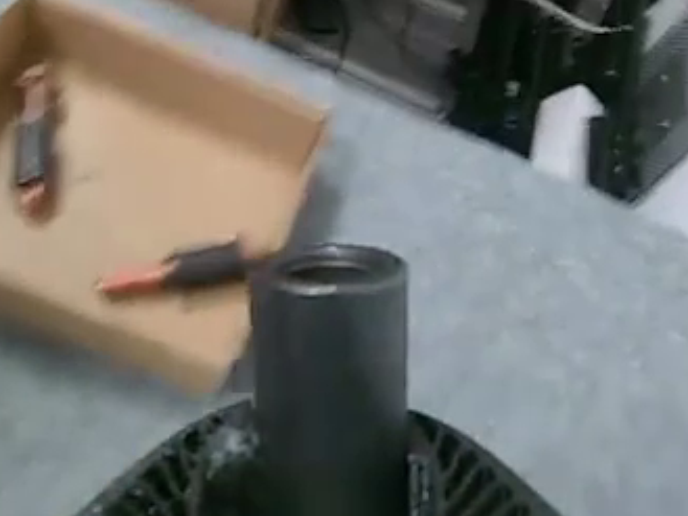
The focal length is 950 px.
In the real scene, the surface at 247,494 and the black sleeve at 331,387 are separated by 19 mm, point to point.
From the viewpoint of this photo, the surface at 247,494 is 122 mm away.
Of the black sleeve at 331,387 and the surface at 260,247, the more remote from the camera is the surface at 260,247.
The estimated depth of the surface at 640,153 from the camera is 1165 mm.
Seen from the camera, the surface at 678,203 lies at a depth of 1029 mm.
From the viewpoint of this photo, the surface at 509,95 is 1304 mm away.
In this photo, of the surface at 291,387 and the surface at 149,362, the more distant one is the surface at 149,362.
